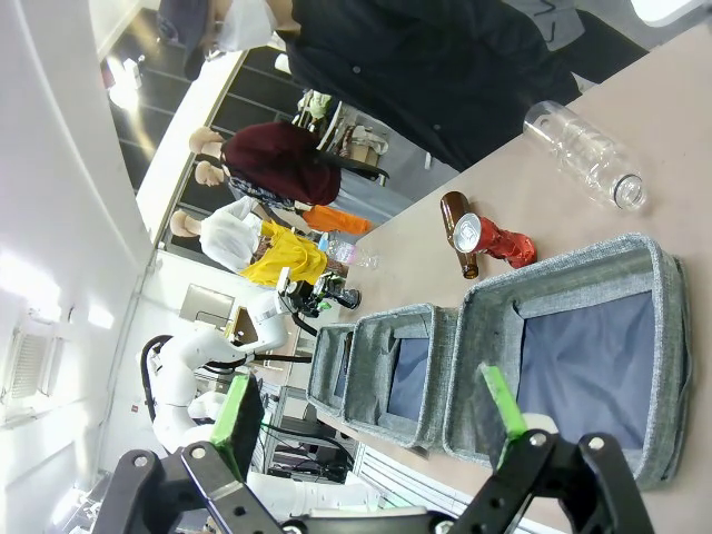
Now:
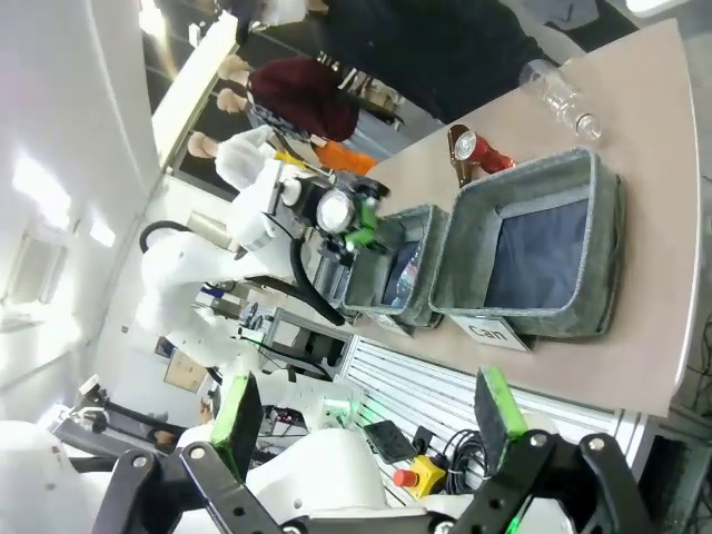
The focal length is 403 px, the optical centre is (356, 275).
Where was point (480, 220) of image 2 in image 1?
[495, 323]
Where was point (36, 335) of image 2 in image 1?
[40, 427]
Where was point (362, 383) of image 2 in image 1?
[377, 483]
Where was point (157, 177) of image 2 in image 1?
[149, 253]
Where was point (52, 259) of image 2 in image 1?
[49, 351]
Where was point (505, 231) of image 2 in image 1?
[530, 335]
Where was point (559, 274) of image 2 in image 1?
[606, 397]
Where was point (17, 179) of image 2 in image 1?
[1, 278]
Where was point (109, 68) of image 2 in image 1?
[82, 150]
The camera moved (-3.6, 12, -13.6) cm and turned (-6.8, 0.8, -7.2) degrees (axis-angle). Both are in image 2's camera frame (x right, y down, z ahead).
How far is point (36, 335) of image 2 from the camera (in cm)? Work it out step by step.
Match in image 1: (40, 427)
Lens distortion: too large to triangulate
Depth by eye ≈ 284.8 cm
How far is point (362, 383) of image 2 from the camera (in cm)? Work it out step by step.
Match in image 1: (377, 483)
Lens distortion: too large to triangulate
Depth by eye ≈ 118.6 cm
